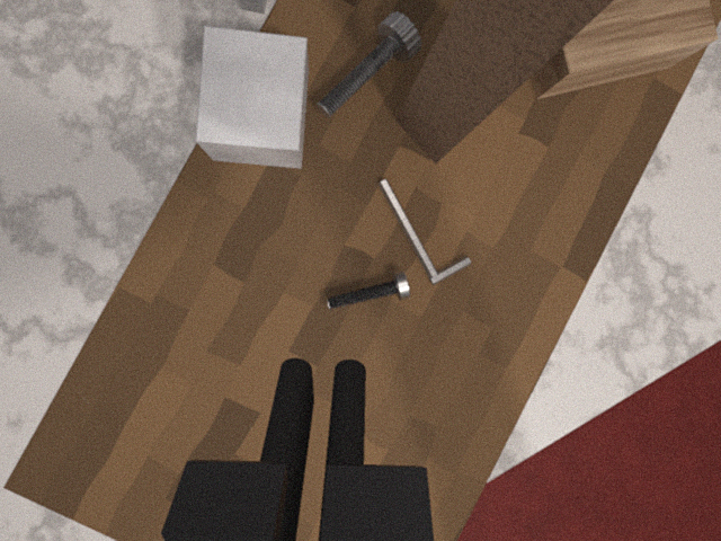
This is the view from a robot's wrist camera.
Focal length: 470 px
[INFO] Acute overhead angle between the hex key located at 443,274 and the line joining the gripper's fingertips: 60°
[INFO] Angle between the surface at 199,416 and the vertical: 90°
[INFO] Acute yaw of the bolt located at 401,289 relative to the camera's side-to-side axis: 14°
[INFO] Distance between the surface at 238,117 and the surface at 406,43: 114 mm
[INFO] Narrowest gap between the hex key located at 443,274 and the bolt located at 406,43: 51 mm
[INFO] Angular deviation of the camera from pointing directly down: 5°
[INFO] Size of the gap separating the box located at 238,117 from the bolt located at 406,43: 8 mm
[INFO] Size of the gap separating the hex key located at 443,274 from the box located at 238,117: 51 mm
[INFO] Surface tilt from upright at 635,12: 90°
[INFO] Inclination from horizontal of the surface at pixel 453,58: 90°
